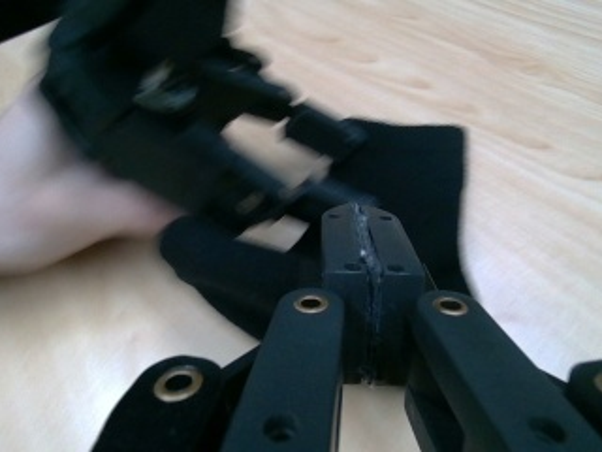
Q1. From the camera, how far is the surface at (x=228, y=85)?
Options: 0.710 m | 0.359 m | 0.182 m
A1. 0.182 m

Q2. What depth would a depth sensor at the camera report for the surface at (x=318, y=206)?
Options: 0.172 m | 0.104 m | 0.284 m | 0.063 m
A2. 0.172 m

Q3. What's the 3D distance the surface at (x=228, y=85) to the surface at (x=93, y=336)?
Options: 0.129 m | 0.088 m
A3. 0.129 m

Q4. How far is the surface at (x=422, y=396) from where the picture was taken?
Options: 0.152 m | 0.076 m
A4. 0.076 m

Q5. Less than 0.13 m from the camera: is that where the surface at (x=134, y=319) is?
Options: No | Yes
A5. No

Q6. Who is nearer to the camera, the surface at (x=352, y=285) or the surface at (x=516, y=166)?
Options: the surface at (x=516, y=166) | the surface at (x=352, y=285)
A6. the surface at (x=352, y=285)

